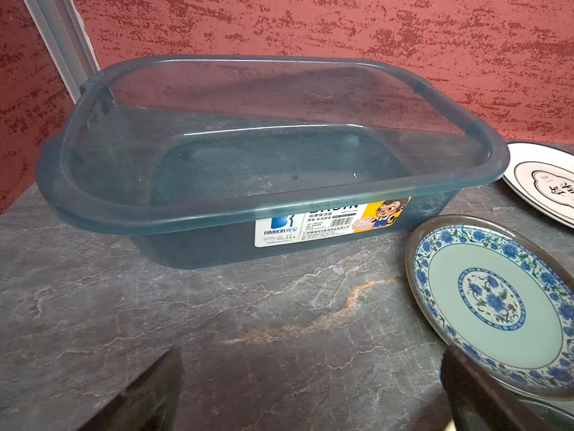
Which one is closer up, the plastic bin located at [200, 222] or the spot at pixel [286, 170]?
The plastic bin located at [200, 222]
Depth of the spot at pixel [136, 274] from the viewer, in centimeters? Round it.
22 cm
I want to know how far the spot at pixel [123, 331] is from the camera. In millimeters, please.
190 mm
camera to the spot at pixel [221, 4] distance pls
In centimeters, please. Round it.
34 cm
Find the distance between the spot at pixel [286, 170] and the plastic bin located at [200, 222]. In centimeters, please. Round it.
18 cm
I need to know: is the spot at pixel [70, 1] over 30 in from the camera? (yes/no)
No
